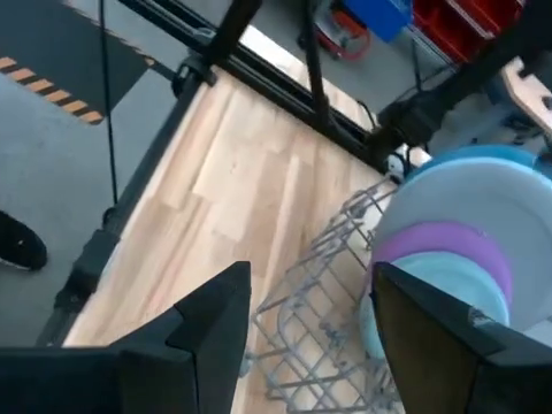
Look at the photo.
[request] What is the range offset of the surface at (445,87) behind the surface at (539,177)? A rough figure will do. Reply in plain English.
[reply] Roughly 14 centimetres.
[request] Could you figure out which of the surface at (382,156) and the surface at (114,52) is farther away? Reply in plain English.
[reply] The surface at (114,52) sits farther back.
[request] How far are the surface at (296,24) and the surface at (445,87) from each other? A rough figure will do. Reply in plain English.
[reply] About 217 centimetres apart.
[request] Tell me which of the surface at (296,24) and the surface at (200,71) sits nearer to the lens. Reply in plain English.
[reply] That's the surface at (200,71).
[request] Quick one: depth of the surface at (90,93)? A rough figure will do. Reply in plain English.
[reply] 134 centimetres, roughly.
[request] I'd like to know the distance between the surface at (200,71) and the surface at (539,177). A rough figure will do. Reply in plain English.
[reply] It's about 50 centimetres.
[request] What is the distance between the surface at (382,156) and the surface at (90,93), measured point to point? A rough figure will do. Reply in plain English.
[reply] About 112 centimetres apart.
